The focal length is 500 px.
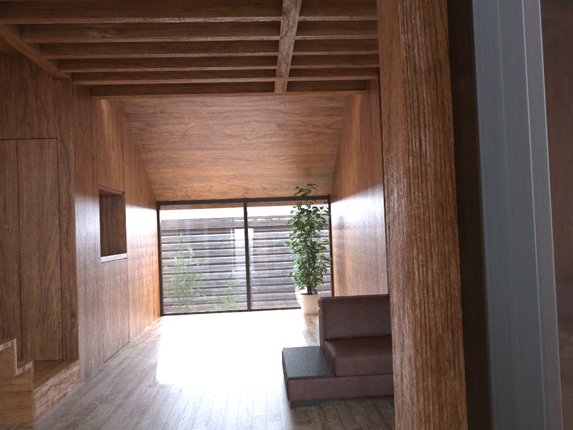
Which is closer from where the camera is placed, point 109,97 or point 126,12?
point 126,12

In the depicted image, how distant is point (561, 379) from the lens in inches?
16.5

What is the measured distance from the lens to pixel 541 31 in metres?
0.43

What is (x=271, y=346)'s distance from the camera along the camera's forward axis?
4.67 metres

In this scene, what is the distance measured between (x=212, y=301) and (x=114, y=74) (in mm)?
3728

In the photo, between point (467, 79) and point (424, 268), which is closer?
point (467, 79)

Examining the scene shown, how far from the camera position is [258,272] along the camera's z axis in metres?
6.85

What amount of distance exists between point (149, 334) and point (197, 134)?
7.58ft

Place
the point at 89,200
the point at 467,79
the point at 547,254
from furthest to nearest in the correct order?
the point at 89,200 → the point at 467,79 → the point at 547,254

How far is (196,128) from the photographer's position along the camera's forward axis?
18.5 feet

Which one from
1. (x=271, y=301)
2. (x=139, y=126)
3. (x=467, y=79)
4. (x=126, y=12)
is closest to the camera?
(x=467, y=79)

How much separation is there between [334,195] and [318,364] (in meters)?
3.49

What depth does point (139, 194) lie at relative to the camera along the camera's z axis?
19.0ft

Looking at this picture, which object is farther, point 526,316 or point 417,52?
point 417,52

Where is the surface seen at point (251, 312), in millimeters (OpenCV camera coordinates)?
(-585, 1280, 6738)

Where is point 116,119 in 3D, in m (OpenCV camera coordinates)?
(-1.78, -0.99, 4.97)

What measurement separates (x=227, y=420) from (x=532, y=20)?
282 cm

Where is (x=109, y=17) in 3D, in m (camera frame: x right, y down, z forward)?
(-1.03, -1.12, 2.76)

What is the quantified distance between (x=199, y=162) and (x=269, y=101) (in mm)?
1319

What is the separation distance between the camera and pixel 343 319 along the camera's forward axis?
11.5ft

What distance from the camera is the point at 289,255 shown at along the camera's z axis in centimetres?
689

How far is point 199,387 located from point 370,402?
1.22 m

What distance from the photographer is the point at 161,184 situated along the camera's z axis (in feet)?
21.2
